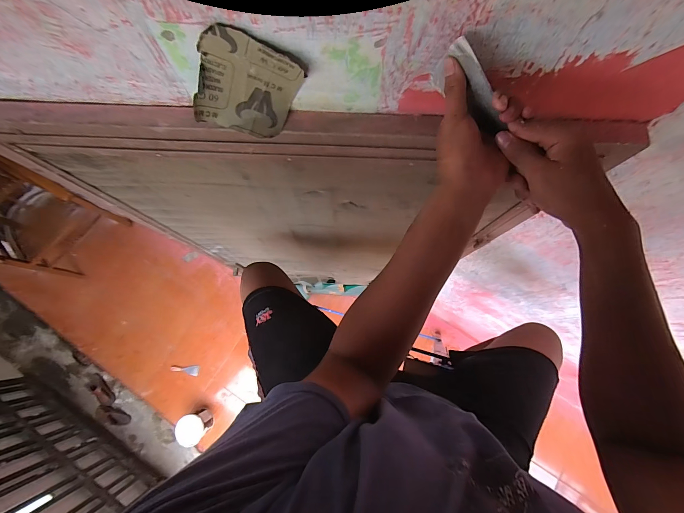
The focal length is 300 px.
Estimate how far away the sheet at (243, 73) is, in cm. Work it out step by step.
Edges: (196, 47), (306, 76)
Real size ≈ 13.5 cm
Size in pixels = √((306 - 196)² + (76 - 47)²) = 114 px
Depth = focal length · real size / size in pixels = 300 · 13.5 / 114 = 35.5 cm
